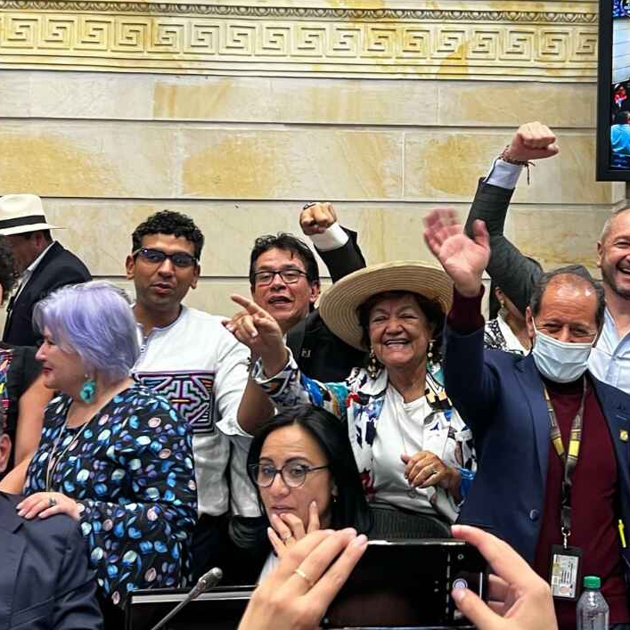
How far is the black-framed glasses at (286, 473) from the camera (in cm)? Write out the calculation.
Endpoints: (251, 468), (326, 468)
Physical size ~ 21.6 cm
Apparent size = 326 - 251 = 75 px
Focal length ~ 1280 px
Distance = focal length * physical size / apparent size = 1280 * 21.6 / 75 = 368.6 cm
